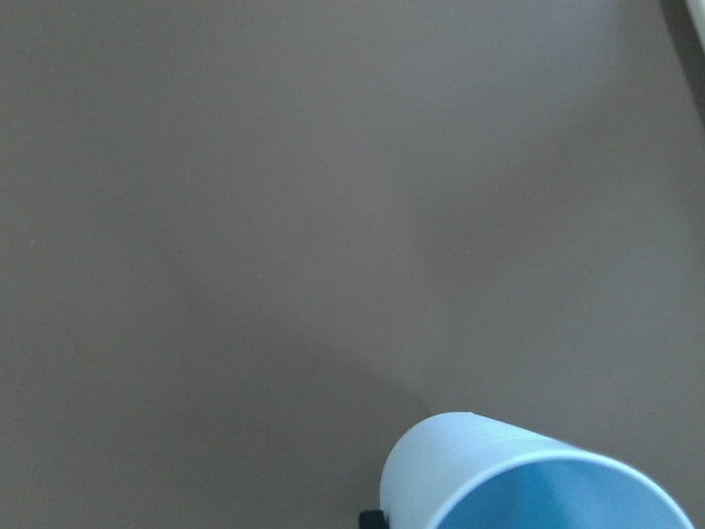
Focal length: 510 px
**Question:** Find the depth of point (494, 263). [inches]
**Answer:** Around 9.2 inches.

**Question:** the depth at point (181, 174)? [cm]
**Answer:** It's 21.9 centimetres away.

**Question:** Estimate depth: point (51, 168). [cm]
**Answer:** Close to 21.3 centimetres.

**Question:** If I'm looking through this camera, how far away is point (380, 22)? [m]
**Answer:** Around 0.234 metres.

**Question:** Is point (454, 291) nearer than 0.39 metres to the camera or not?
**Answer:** yes

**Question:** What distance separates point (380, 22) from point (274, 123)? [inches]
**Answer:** About 2.7 inches apart.

